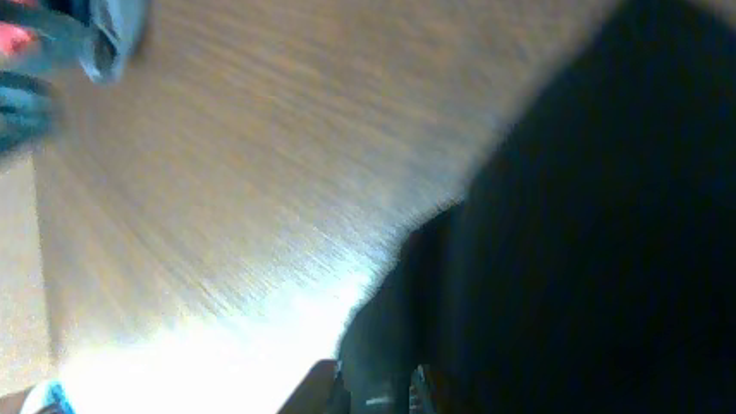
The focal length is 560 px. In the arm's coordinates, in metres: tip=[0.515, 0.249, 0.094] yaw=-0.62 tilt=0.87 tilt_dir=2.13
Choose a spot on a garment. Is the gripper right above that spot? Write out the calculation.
Garment: at (659, 296)
Going straight down, the gripper lands at: (610, 285)
Gap right in the picture ≈ 0.012 m
Gap up in the picture ≈ -0.001 m
Picture right, in the arm's axes = (cos(yaw), sin(yaw)) = (cos(-0.62), sin(-0.62)) = (0.814, -0.581)
Picture up, in the arm's axes = (-sin(yaw), cos(yaw)) = (0.581, 0.814)
Move = gap right × picture right + gap up × picture up = 0.012 × (0.814, -0.581) + (-0.001) × (0.581, 0.814) = (0.009, -0.008) m
Goal = tip + move = (0.515, 0.249) + (0.009, -0.008) = (0.524, 0.241) m
Distance to move = √(0.009² + (-0.008)²) = 0.012 m
Lined up (within 0.02 m)? 0.012 < 0.02, so yes
